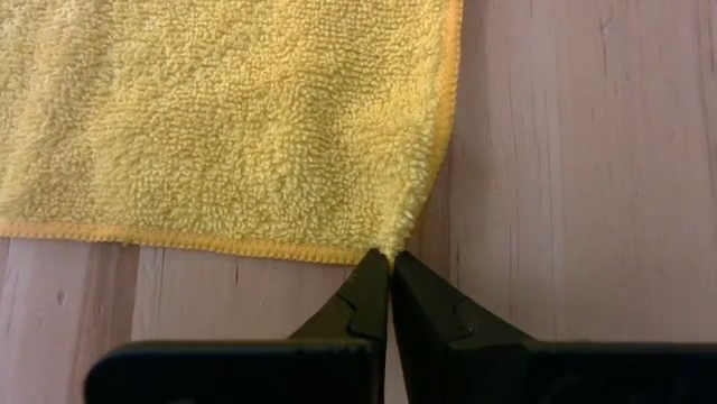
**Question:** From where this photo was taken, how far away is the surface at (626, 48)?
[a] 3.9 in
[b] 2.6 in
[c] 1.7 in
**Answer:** a

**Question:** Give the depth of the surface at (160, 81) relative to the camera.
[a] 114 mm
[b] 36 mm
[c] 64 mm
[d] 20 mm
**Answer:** a

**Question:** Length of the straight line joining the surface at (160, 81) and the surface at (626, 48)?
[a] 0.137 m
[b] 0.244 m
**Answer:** a

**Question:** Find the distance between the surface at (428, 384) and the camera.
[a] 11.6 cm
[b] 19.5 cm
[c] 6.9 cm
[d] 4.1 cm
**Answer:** c

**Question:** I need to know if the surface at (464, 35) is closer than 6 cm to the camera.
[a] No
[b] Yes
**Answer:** a

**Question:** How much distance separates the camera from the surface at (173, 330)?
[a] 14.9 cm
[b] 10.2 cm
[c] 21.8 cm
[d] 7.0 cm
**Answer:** b

